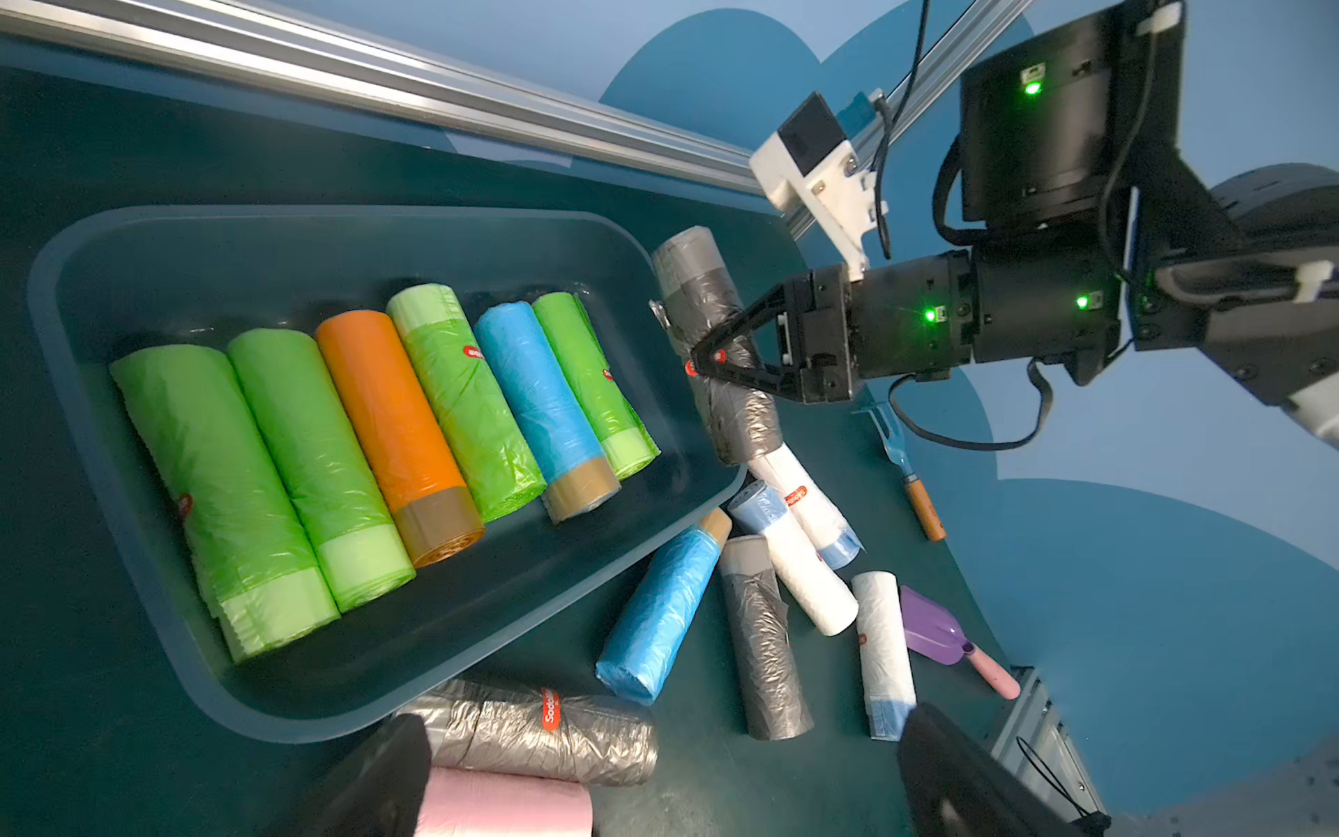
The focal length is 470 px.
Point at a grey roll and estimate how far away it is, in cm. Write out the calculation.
Position in the image: (778, 716)
Edge pixels: (733, 645), (787, 632)
Apparent span = sqrt((787 - 733)**2 + (645 - 632)**2) = 56 px
True span ~ 4.4 cm
Distance from the camera = focal length * true span / apparent span = 470 * 4.4 / 56 = 36.9 cm
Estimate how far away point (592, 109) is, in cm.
42.1
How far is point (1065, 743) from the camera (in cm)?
61.7
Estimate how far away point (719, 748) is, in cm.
35.4
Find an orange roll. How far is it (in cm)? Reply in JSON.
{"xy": [411, 460], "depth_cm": 26.3}
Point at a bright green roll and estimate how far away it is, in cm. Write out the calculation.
Position in the image: (499, 469)
Edge pixels: (434, 412), (496, 383)
Apparent span = sqrt((496 - 434)**2 + (412 - 383)**2) = 68 px
True span ~ 4.0 cm
Distance from the camera = focal length * true span / apparent span = 470 * 4.0 / 68 = 27.6 cm
